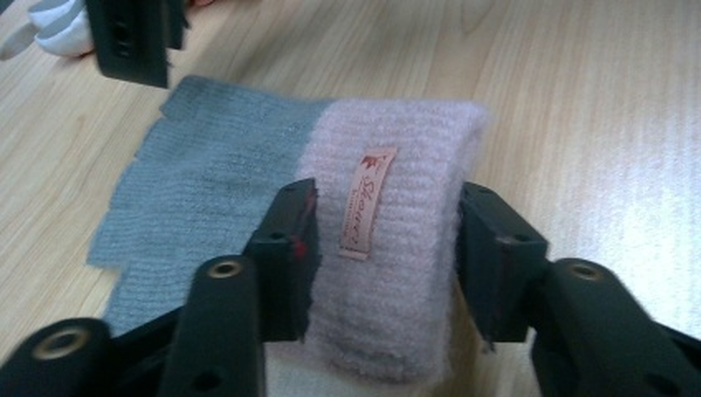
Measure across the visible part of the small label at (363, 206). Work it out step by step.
Real size: about 3.2 cm
Edges: (350, 257), (379, 149)
Apparent size = sqrt((379 - 350)^2 + (257 - 149)^2) = 112 px
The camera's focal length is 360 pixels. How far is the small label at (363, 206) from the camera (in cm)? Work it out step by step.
Distance = focal length * real size / apparent size = 360 * 3.2 / 112 = 10.3 cm
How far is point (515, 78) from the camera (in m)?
0.140
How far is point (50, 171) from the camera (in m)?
0.213
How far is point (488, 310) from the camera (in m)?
0.076
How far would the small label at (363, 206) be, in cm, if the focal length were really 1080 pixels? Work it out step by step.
Distance = focal length * real size / apparent size = 1080 * 3.2 / 112 = 30.9 cm
